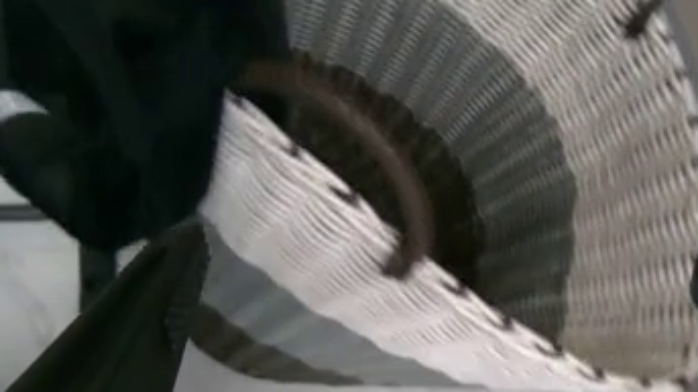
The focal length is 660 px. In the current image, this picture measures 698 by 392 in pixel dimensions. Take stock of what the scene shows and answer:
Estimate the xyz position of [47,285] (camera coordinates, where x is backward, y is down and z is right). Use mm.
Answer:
(-711, 95, -314)

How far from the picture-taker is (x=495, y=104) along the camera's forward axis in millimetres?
666

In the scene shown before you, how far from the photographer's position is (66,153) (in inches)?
13.89

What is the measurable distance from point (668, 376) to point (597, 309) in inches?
4.60

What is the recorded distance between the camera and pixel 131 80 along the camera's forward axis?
0.28 metres

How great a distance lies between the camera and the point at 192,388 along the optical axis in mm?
714

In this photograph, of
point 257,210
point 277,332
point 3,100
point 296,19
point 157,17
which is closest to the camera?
point 157,17

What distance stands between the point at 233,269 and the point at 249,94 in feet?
0.62

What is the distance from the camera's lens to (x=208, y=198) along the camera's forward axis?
1.378 ft

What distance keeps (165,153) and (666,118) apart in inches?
14.28

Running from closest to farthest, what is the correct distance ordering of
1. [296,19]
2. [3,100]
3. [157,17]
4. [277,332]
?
[157,17]
[3,100]
[277,332]
[296,19]

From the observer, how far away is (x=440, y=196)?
2.433 feet

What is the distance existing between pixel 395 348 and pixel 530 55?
30.5cm

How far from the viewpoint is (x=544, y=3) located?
548 millimetres

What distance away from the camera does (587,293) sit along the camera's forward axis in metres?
0.54

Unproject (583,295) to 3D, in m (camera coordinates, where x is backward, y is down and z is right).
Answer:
(-0.537, 0.084, 0.197)

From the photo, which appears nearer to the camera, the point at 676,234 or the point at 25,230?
the point at 676,234

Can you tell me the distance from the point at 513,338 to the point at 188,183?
0.20m

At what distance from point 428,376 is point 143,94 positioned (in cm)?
33.1

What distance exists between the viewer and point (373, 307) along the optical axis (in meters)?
0.41

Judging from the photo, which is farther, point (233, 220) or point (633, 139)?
point (633, 139)

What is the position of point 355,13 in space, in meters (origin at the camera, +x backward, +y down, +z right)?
(-0.679, -0.182, 0.008)

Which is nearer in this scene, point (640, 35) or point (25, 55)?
point (25, 55)
